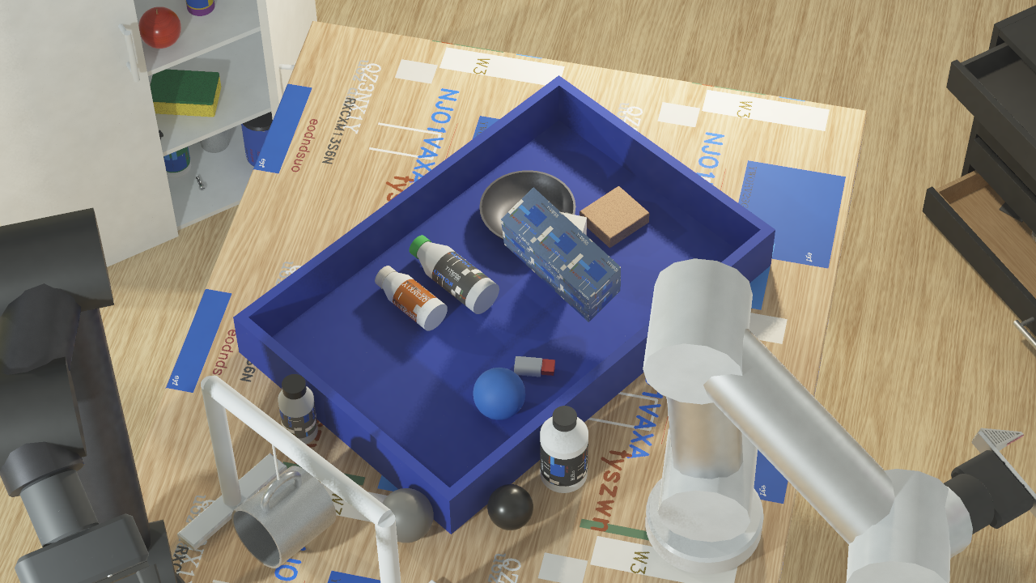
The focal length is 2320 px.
hey which is further back, the bottle at (563, 451) or the point at (60, 202) Answer: I think the point at (60, 202).
Now determine: the point at (858, 24) or the ball at (510, 507), which is farther from the camera? Answer: It would be the point at (858, 24).
Check whether the distance from the camera to the point at (716, 144) exceeds 2m. (yes/no) Answer: Yes.
In this picture, how far from the camera is the point at (545, 113)? Answer: 3.25m, roughly.
